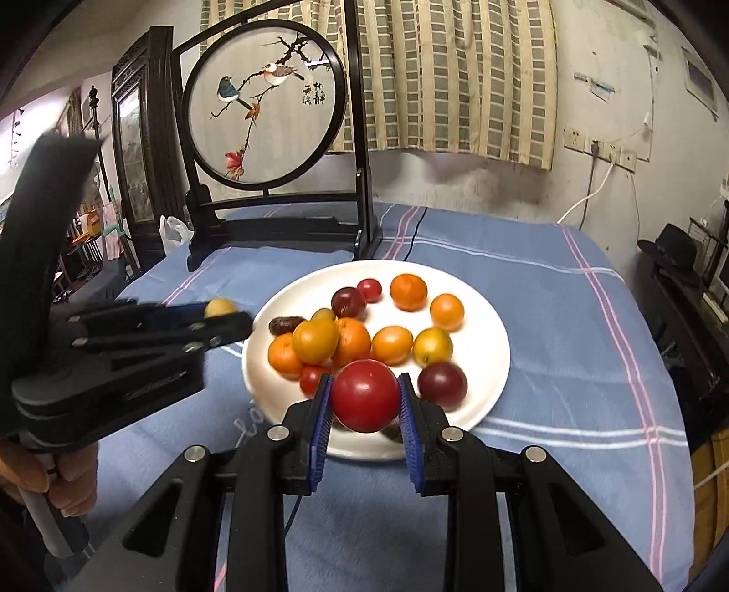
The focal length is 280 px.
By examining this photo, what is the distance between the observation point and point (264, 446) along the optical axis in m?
0.068

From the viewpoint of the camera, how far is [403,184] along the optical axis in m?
1.015

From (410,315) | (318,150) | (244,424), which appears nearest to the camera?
(244,424)

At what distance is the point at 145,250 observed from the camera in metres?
1.407

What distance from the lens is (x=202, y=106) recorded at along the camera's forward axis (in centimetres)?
32.1

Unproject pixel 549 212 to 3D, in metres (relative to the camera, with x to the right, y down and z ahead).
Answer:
(0.701, -0.372, 0.861)

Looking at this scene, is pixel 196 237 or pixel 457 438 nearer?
pixel 457 438

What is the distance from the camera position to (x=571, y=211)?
31.32 inches

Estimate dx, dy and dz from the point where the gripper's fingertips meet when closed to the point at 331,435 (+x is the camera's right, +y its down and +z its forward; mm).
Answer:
(-28, 62, 75)

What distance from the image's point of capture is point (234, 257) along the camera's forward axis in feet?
1.560

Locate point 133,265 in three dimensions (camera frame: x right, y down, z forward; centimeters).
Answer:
(-162.5, -31.0, 144.5)

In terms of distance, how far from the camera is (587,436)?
6.92 inches

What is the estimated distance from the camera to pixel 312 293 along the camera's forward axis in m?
0.341

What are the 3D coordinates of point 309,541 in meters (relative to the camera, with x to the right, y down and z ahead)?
(-0.040, 0.162, 0.145)

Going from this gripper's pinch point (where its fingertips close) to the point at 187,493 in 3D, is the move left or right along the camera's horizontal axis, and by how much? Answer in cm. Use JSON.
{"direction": "left", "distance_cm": 4.4}

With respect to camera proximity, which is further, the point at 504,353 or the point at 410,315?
the point at 410,315

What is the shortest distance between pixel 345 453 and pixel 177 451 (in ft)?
0.554

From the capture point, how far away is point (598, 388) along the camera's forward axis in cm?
21.0

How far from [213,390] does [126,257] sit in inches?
75.69

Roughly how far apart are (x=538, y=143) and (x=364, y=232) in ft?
2.345

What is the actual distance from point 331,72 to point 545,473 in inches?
17.61

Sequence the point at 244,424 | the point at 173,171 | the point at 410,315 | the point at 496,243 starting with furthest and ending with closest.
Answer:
the point at 173,171
the point at 496,243
the point at 410,315
the point at 244,424

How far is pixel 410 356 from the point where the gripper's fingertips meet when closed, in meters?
0.148

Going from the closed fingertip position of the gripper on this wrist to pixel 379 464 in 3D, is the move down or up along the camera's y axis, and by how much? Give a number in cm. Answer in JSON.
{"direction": "down", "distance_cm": 8.2}

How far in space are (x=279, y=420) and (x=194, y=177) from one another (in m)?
0.495

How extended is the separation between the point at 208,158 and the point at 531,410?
58.7 centimetres

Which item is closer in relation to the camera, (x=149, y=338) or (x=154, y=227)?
(x=149, y=338)
